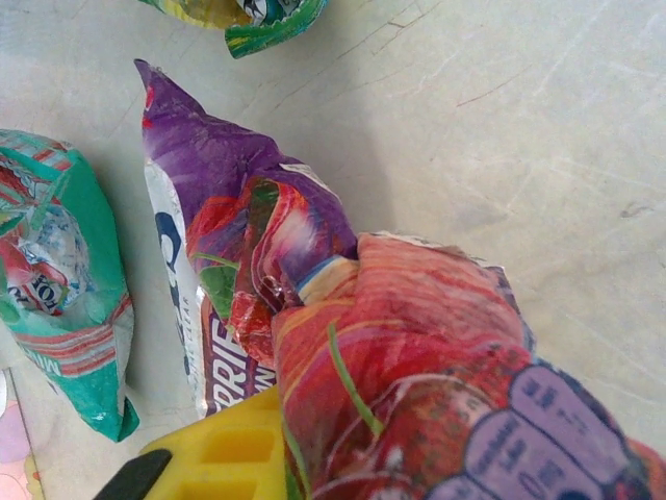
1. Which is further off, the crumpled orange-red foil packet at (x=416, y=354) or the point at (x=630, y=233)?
point at (x=630, y=233)
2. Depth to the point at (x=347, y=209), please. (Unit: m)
0.134
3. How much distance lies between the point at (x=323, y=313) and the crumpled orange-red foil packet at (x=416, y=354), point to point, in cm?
1.7
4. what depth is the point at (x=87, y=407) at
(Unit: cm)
20.2
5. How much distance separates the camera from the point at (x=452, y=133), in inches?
4.4
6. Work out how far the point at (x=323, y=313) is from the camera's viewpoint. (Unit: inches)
2.7
